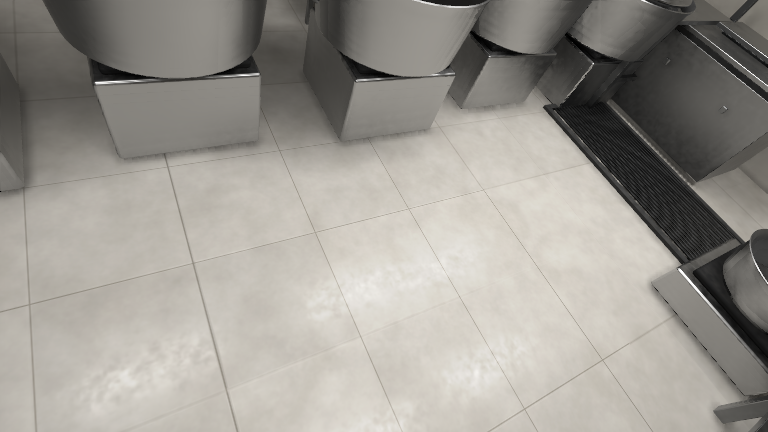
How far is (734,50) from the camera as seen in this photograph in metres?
3.063

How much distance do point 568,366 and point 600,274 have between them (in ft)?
2.393

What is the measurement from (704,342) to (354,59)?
2634 millimetres

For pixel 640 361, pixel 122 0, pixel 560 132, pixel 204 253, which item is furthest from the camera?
pixel 560 132

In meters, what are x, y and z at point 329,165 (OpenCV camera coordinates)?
(-0.331, -0.307, 2.418)

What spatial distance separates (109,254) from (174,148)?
25.83 inches

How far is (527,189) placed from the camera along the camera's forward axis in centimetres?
279.2

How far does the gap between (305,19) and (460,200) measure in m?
1.969

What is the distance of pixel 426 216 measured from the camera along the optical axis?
239.5cm

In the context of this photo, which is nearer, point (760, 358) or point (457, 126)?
point (760, 358)

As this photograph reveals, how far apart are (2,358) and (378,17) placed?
2067mm

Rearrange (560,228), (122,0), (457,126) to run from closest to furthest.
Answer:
(122,0) < (560,228) < (457,126)

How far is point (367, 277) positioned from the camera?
80.70 inches

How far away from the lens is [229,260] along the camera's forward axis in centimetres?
190.0

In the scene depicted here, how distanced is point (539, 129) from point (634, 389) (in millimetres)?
2002

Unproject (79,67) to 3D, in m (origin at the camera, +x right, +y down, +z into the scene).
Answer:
(-1.781, -0.869, 2.326)

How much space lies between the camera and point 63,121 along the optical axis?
2089 millimetres

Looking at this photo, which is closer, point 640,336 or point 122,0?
point 122,0

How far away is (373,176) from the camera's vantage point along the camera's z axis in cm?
246.5

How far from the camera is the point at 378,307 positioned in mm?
1971

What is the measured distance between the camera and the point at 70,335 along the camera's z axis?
1.550m

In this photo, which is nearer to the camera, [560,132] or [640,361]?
[640,361]

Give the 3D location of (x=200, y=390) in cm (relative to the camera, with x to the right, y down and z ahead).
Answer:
(-72.1, 68.6, 156.3)
